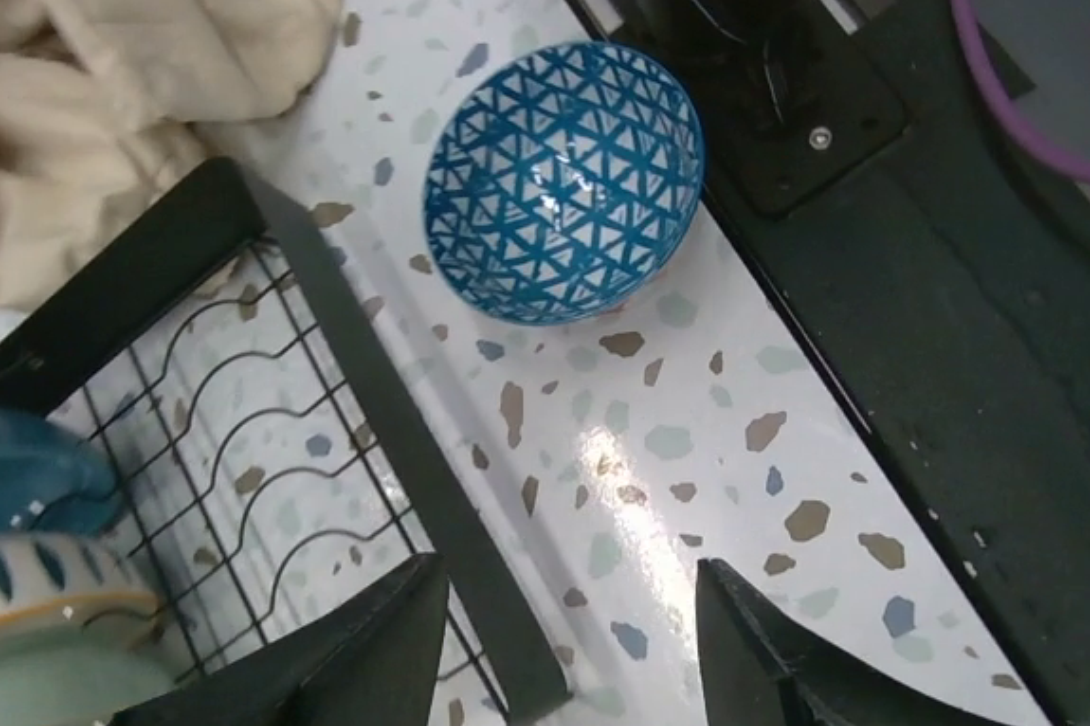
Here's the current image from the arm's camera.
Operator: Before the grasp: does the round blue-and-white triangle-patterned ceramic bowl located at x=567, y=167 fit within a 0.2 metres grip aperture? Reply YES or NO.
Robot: YES
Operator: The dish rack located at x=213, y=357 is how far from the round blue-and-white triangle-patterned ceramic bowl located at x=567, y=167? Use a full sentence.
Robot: distance from the round blue-and-white triangle-patterned ceramic bowl located at x=567, y=167 to the dish rack located at x=213, y=357 is roughly 0.223 metres
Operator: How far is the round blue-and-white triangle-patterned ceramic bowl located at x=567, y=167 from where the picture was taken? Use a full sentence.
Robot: The estimated depth of the round blue-and-white triangle-patterned ceramic bowl located at x=567, y=167 from the camera is 0.332 metres.
